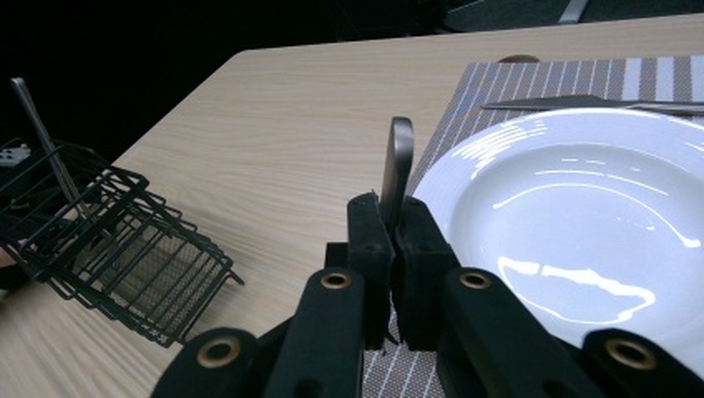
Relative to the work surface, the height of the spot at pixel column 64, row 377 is 0.0 cm.
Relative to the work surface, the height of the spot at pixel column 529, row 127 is 3.5 cm.
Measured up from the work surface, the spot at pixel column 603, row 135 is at 3.0 cm.
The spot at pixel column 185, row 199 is 0.0 cm above the work surface.
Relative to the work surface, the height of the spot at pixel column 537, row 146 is 2.8 cm.
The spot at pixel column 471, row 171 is 3.1 cm above the work surface.
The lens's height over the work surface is 23.7 cm.
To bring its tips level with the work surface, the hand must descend 15.2 cm.
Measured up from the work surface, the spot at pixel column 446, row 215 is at 3.0 cm.
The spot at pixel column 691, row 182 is 2.5 cm above the work surface.
